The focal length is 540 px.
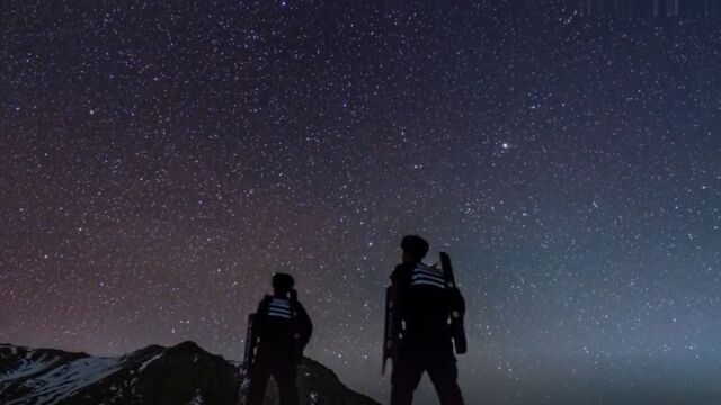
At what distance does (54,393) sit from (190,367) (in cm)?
1339

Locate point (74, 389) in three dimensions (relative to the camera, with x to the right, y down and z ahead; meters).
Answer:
(-22.58, 14.83, 42.50)

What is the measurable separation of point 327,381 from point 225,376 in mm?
10174

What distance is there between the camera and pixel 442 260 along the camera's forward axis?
501 centimetres

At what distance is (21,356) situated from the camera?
5109 centimetres

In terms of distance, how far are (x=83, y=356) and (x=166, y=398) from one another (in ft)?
37.7

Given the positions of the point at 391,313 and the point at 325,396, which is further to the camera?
the point at 325,396

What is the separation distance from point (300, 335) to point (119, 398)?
43438 millimetres

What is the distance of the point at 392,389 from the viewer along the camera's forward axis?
469 cm

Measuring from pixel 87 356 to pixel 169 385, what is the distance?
385 inches

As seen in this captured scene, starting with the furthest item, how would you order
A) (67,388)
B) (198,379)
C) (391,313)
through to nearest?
(198,379) → (67,388) → (391,313)

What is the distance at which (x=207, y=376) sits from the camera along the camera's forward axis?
5206 cm

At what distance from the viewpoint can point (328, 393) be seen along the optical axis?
4850cm

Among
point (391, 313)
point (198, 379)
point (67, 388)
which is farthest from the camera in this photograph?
point (198, 379)

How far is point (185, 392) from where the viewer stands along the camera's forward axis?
48.2 meters

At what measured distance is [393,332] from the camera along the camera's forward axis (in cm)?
465

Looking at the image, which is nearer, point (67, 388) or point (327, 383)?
point (67, 388)

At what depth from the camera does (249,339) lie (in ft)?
23.8

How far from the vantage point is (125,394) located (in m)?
45.0

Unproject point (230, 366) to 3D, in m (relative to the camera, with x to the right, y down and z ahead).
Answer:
(-14.14, 17.81, 58.41)

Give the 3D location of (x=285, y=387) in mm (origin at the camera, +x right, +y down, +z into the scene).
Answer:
(-990, 2448, 7102)

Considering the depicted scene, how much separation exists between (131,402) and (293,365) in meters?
42.2

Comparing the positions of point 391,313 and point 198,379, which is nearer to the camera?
point 391,313
